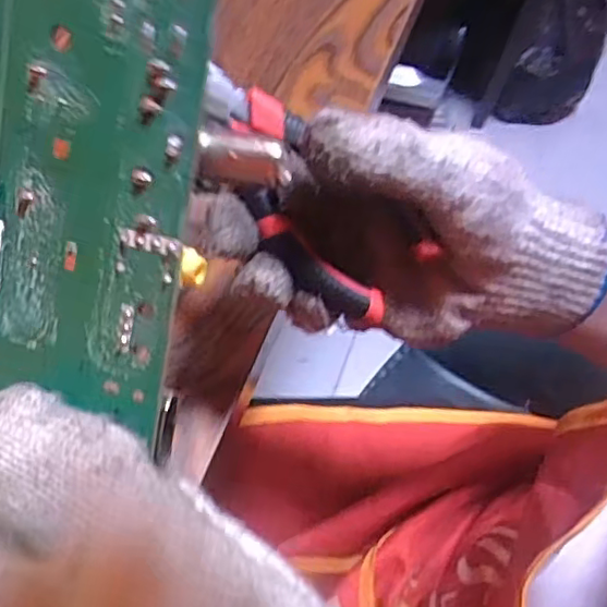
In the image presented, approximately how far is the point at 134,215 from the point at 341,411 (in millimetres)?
367

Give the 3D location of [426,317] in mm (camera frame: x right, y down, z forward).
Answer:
(49, 7, 286)

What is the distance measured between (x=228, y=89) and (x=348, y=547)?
0.292m

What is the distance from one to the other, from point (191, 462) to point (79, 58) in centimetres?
21.9

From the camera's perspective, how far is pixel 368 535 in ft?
1.401

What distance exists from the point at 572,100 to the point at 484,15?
0.292 metres

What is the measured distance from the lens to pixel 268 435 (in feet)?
1.439

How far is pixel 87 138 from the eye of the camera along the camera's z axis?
121 millimetres

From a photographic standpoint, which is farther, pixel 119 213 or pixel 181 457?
pixel 181 457

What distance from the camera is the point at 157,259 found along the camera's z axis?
119 mm

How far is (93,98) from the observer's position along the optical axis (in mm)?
120

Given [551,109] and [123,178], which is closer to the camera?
[123,178]

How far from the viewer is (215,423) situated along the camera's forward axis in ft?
1.008

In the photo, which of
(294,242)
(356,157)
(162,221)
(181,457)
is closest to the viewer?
(162,221)

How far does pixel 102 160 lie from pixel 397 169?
0.135 m

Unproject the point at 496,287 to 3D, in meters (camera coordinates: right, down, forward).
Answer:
(0.074, -0.005, 0.276)

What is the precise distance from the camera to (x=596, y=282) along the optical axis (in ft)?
0.957

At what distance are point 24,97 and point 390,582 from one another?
14.26 inches

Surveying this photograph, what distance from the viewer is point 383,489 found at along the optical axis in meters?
0.436

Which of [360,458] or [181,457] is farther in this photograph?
[360,458]

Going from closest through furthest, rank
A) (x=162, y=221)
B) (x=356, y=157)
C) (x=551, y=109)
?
(x=162, y=221)
(x=356, y=157)
(x=551, y=109)

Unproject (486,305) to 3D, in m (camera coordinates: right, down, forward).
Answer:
(0.071, 0.002, 0.281)

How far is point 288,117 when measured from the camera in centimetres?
26.0
